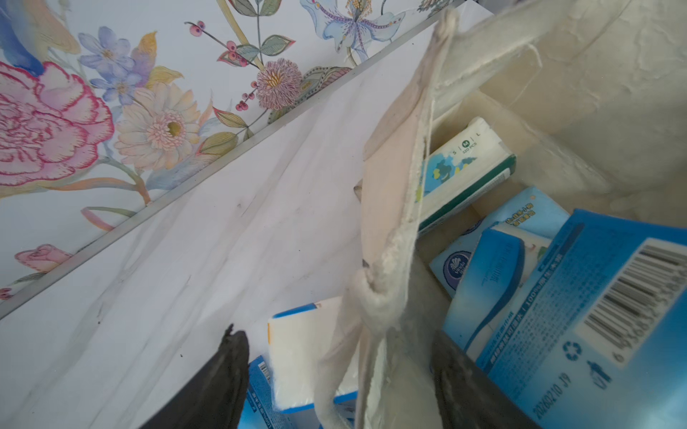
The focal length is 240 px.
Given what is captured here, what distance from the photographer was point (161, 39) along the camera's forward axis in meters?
0.283

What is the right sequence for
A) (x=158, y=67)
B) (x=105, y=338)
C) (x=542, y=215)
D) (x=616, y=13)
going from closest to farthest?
(x=616, y=13) → (x=542, y=215) → (x=158, y=67) → (x=105, y=338)

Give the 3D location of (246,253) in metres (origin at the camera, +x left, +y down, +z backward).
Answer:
(0.138, 0.062, -0.357)

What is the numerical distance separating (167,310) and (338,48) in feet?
1.601

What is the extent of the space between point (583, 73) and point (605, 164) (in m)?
0.079

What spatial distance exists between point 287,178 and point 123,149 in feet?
0.744

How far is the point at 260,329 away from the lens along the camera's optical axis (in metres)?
0.322

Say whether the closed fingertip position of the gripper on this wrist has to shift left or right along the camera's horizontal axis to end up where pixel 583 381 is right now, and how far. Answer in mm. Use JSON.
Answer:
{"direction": "right", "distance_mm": 104}

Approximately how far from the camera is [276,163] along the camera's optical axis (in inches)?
15.87

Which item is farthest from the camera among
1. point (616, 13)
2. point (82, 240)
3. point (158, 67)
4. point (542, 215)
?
point (82, 240)

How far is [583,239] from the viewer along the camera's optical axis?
131 millimetres

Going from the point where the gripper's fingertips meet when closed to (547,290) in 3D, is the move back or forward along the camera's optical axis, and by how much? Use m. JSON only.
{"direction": "forward", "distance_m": 0.040}

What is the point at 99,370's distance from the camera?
32.1 cm

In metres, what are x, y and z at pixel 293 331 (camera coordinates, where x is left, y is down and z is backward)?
(0.038, 0.094, -0.197)

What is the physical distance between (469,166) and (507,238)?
0.073 meters

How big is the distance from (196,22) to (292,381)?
0.379 metres

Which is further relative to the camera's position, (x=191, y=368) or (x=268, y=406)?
(x=191, y=368)

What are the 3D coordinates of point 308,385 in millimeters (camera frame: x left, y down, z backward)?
(24, 126, -183)

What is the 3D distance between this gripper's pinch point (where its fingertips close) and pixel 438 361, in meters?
0.037

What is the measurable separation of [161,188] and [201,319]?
0.224 m

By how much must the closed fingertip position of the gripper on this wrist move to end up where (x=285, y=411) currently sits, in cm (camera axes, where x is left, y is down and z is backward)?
(4.2, 9.3, -8.7)

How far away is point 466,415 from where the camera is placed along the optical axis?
2.85 inches

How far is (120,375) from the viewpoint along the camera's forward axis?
0.316m

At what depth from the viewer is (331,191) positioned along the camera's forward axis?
378 mm

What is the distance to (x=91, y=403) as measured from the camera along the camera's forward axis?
1.011ft

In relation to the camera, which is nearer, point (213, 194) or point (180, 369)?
point (180, 369)
